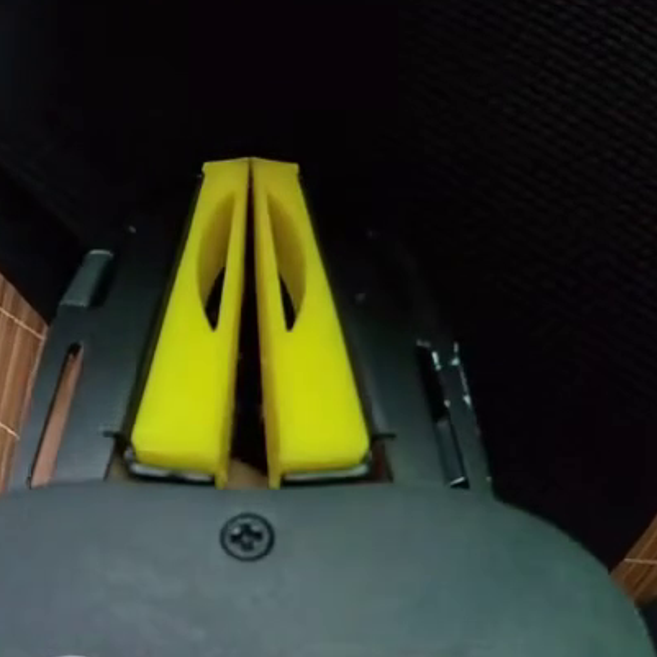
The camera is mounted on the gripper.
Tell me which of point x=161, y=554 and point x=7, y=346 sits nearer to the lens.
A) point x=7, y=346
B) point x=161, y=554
B

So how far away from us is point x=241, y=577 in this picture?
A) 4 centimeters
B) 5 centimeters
B

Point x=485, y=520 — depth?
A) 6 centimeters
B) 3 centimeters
A

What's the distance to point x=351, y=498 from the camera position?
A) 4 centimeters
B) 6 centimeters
B

